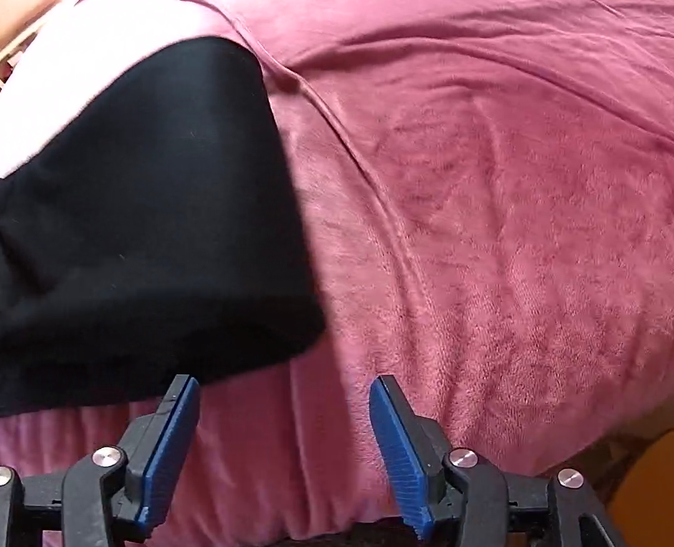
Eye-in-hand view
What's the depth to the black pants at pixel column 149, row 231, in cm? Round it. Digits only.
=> 14
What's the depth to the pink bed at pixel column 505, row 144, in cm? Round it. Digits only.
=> 18
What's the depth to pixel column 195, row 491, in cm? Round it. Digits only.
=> 14
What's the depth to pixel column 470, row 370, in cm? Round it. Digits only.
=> 14
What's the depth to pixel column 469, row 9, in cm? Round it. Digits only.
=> 22
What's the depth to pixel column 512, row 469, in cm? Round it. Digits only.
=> 13
